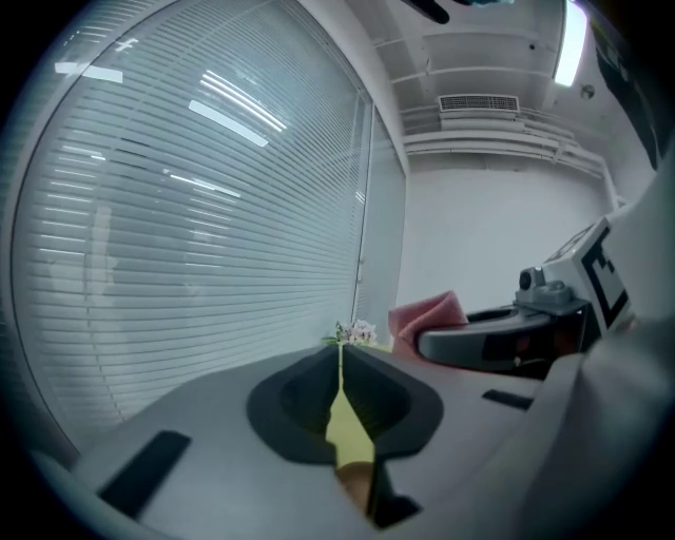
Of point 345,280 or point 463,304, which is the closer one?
point 345,280

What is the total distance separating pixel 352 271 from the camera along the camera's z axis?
800mm

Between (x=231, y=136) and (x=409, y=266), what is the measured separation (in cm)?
178.0

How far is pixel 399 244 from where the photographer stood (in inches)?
62.57

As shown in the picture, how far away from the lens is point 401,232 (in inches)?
64.66

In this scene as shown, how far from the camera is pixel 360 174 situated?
776 mm

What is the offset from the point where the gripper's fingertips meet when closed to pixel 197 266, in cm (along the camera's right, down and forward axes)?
(-29.5, -5.9, 15.4)

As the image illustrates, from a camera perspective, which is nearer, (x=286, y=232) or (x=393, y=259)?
(x=286, y=232)

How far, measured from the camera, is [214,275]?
29.7 centimetres

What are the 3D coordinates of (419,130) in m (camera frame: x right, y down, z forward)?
(1.037, -1.778, 1.520)

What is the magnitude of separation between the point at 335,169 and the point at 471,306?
5.782 ft

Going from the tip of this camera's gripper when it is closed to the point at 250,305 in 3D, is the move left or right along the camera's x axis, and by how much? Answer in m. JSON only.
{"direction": "left", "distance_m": 0.236}

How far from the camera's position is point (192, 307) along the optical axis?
0.258 m

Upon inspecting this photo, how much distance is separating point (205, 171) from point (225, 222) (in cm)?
11.8

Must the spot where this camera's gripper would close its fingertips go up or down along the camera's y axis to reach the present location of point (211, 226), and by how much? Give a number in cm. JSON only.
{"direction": "up", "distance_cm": 14.4}

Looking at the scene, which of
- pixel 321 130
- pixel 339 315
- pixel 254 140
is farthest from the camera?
pixel 339 315

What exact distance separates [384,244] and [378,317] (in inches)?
23.00

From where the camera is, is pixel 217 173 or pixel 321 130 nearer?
pixel 217 173

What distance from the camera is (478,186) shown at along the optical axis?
1.394 m

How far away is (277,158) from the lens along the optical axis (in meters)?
0.384

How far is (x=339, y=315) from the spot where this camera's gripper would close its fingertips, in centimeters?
64.8

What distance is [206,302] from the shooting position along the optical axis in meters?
0.284

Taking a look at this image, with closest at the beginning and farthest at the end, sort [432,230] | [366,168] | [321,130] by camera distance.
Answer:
[321,130] < [366,168] < [432,230]

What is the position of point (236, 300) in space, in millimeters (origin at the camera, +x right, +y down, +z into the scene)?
(-247, 76, 347)

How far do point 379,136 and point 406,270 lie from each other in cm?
132.2

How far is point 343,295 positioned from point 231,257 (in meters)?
0.526

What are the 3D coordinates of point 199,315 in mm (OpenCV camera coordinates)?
(-298, 102, 272)
